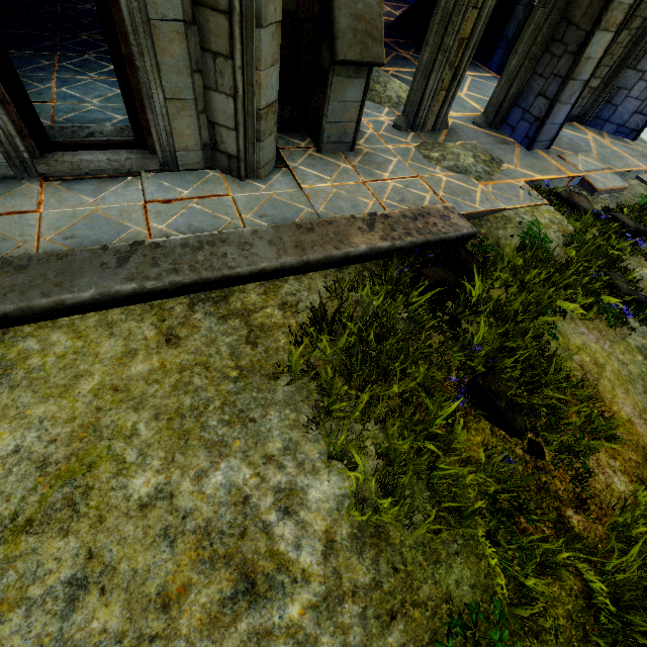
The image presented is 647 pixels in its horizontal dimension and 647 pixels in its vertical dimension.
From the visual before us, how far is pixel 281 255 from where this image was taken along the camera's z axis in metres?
3.80

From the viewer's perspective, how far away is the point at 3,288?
2951 mm

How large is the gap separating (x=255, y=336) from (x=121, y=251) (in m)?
1.71

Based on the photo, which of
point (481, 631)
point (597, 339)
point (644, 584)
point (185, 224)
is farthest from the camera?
point (597, 339)

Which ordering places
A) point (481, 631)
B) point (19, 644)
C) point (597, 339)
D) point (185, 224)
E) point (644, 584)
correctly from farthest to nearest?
point (597, 339), point (185, 224), point (644, 584), point (481, 631), point (19, 644)

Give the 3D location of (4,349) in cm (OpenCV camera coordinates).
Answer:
(-284, 23, 288)

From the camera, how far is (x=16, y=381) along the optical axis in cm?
269

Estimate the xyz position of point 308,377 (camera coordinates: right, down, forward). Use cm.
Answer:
(-13, 47, 279)

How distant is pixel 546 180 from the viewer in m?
6.36

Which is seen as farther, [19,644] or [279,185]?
[279,185]

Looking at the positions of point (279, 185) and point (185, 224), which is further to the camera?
point (279, 185)

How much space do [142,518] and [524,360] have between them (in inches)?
143

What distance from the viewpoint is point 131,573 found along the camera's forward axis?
1.87m

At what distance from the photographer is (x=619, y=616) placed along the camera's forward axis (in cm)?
216

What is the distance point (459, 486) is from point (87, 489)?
8.41 ft

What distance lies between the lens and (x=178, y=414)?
2605 millimetres

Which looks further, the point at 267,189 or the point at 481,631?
the point at 267,189

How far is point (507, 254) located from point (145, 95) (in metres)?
5.37

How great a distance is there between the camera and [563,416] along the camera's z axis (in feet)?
10.6

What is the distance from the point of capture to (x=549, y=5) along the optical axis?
5.87 meters

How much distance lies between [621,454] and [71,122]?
27.5ft

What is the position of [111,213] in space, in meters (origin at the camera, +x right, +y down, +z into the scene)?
(-2.56, -1.33, 3.92)

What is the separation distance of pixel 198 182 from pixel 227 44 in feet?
5.34
